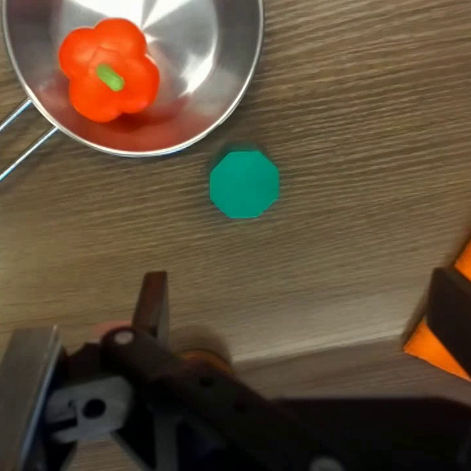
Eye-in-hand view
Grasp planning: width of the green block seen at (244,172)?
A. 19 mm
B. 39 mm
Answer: B
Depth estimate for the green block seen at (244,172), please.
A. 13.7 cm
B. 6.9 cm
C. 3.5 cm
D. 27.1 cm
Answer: D
